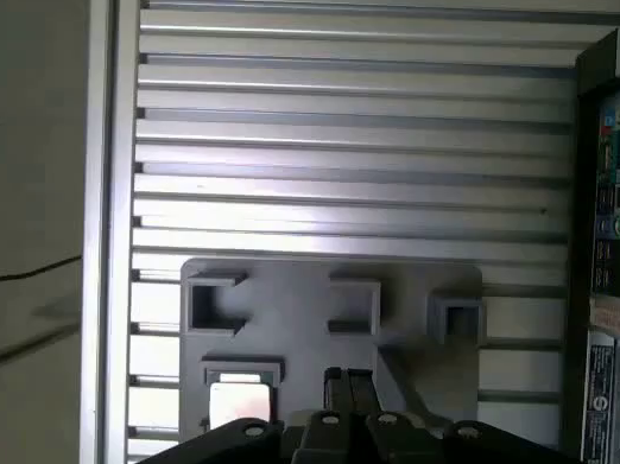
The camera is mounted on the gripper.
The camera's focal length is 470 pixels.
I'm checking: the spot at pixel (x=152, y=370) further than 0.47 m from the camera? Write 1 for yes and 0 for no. 0
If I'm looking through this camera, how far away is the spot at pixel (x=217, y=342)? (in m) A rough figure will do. 0.34 m
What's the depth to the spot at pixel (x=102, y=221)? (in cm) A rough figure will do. 35 cm
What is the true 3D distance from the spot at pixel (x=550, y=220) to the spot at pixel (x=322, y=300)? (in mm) 176 mm
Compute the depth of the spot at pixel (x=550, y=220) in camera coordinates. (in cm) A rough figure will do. 34 cm
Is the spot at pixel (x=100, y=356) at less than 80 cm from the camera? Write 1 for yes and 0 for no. 1
